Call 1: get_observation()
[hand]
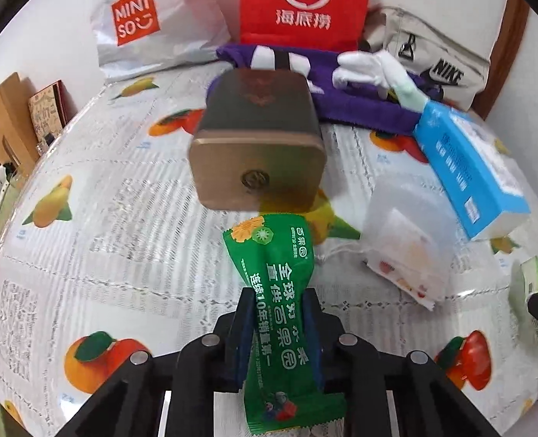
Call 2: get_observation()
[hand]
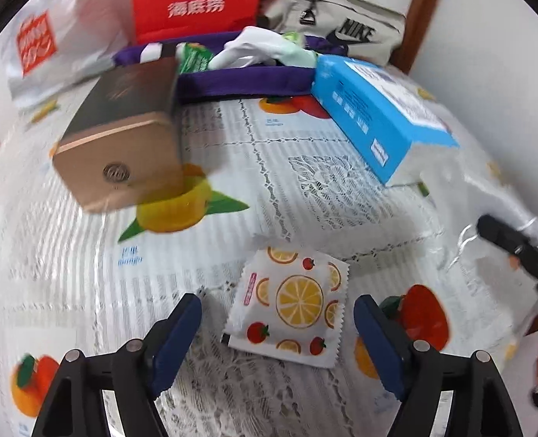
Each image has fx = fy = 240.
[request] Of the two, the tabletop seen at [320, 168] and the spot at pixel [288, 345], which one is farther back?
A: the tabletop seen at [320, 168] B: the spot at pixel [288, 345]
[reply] A
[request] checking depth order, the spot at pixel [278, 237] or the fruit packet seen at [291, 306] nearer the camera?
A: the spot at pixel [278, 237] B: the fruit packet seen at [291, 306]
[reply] B
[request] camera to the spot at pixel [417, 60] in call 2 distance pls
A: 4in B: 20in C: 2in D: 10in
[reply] B
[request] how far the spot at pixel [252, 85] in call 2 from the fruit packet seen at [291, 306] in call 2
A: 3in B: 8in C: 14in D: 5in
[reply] B
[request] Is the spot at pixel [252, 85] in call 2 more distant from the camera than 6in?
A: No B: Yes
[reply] B
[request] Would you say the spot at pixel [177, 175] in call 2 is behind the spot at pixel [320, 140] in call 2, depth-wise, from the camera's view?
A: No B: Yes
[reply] A
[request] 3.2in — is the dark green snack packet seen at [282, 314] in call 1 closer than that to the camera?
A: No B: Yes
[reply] A
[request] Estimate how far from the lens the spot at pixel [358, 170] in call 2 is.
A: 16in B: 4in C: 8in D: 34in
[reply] C
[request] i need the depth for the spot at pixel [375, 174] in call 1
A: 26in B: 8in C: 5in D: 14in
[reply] B
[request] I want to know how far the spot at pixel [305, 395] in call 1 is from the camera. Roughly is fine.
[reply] 3in
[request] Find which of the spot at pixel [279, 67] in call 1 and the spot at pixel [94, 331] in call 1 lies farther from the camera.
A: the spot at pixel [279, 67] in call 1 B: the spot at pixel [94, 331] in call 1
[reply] A
